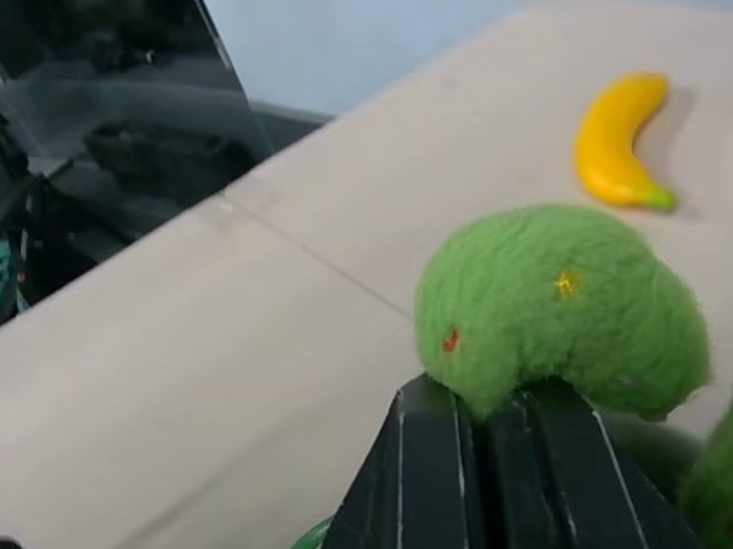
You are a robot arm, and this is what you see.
Q1. Report the depth value at pixel (292, 225). Give it in metres.
A1. 0.511 m

Q2. How far back from the lens is pixel (280, 210) (metres)?
A2. 0.536 m

Q3. Estimate the distance between the camera and pixel (498, 534). Give it in metres.
A3. 0.065 m

Q4. Compute the depth difference, pixel (667, 169) minus pixel (595, 267). Give it in metres.
A4. 0.318 m

Q5. How far away does pixel (630, 187) sit from the point where this was shot (metres)?
A5. 0.378 m

Q6. what depth is pixel (147, 480) at
Give it in metres.
A6. 0.352 m

Q7. I want to know how far pixel (280, 210) is from pixel (147, 480). Give it in metres.
A7. 0.245 m

